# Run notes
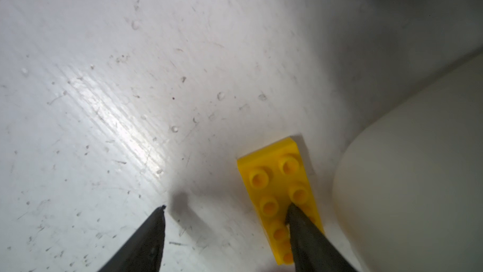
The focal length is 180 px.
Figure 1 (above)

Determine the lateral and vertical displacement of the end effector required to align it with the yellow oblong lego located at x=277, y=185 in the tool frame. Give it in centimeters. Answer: 2.6 right and 1.5 up
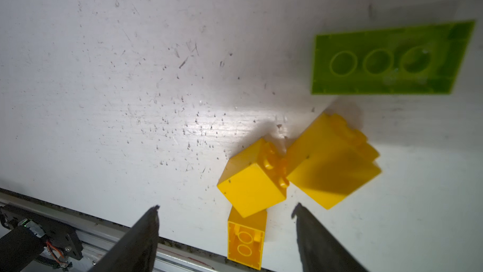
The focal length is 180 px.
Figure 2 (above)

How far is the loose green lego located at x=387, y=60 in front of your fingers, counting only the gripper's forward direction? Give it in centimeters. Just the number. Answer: 3.2
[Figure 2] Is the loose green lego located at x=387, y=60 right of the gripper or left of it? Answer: right
